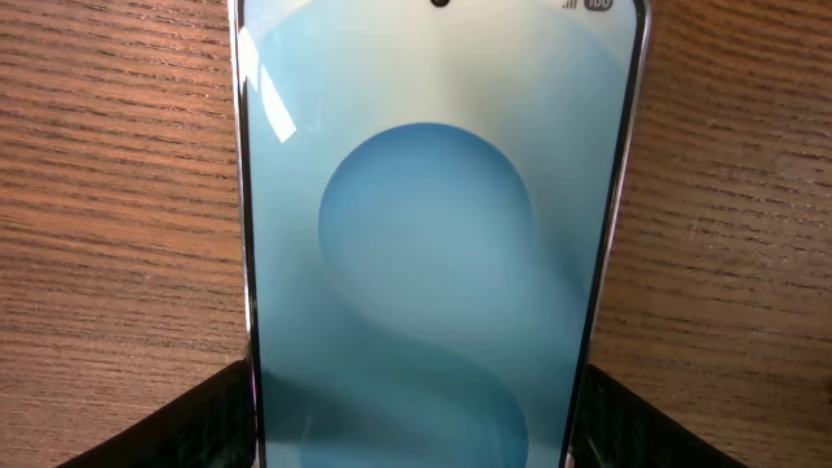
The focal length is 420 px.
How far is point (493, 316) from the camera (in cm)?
8.8
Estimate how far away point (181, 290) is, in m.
0.092
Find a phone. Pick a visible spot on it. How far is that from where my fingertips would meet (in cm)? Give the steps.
Where the fingertips would meet: at (412, 384), depth ≈ 9.5 cm
Phone: at (434, 111), depth ≈ 7.8 cm
Ahead = object depth - fingertip depth = 7.8 - 9.5 = -1.7 cm
Right of the fingertips ≈ 0.4 cm
Down from the fingertips ≈ -5.7 cm
Distance = √(ahead² + right² + down²) = √((-1.7)² + 0.4² + (-5.7)²) = 6.0 cm
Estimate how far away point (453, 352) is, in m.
0.090
